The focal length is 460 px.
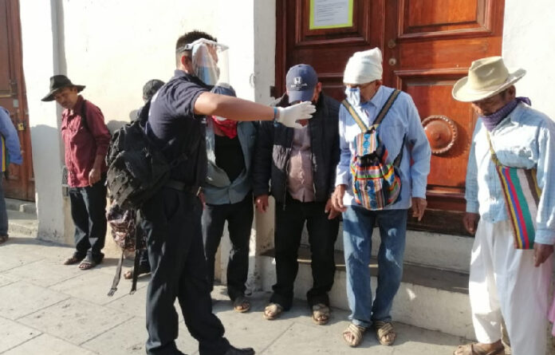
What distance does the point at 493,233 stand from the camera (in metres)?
2.62

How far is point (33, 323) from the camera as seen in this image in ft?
11.5

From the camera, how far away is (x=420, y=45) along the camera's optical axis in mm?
3574

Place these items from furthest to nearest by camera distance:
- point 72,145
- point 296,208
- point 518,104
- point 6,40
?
1. point 6,40
2. point 72,145
3. point 296,208
4. point 518,104

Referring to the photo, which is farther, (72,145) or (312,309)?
(72,145)

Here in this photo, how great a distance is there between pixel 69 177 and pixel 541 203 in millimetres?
4317

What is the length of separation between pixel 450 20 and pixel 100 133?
3.36 meters

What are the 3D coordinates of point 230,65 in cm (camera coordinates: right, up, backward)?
(-41, 97, -396)

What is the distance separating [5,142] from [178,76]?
159 inches

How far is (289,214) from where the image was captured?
11.4 feet

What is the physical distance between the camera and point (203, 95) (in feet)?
7.38

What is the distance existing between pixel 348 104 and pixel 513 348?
5.79 feet

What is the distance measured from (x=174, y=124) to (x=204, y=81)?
351 millimetres

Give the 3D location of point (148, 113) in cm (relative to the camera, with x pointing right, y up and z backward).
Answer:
(-76, 38, -269)

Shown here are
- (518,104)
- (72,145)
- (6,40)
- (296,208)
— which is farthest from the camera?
(6,40)

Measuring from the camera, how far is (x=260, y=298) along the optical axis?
388 cm

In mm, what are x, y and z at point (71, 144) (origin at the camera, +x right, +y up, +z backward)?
(-2116, 336, -4680)

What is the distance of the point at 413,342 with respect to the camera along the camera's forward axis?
311 cm

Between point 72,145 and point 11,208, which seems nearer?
point 72,145

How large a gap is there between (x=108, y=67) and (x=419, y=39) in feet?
10.6

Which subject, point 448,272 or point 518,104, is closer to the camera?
point 518,104

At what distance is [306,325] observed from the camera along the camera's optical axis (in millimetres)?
3385

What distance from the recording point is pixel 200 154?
275cm
